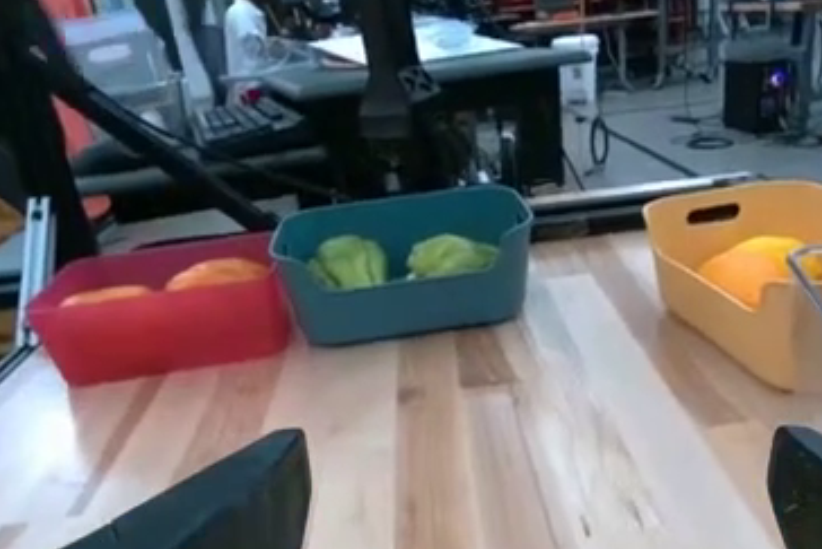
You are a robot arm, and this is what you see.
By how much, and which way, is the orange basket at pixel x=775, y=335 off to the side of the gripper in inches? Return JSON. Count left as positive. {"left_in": -6.6}
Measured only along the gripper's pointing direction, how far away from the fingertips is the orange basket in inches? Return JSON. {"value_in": 12.3}
